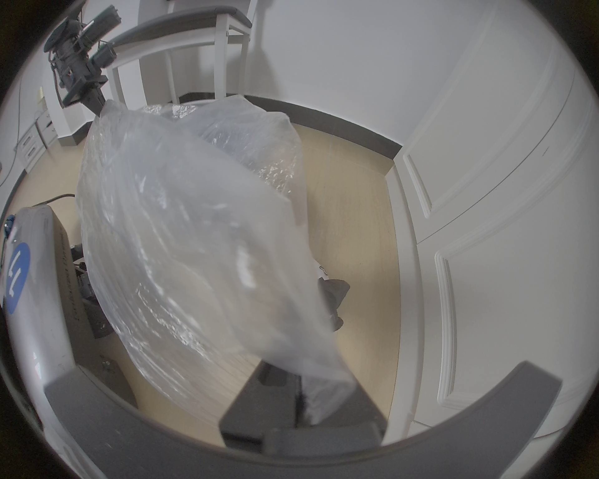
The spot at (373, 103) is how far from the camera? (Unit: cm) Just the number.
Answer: 53.4
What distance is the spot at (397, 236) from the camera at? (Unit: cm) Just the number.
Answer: 46.5
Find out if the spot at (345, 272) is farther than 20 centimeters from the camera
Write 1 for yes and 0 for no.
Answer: 1
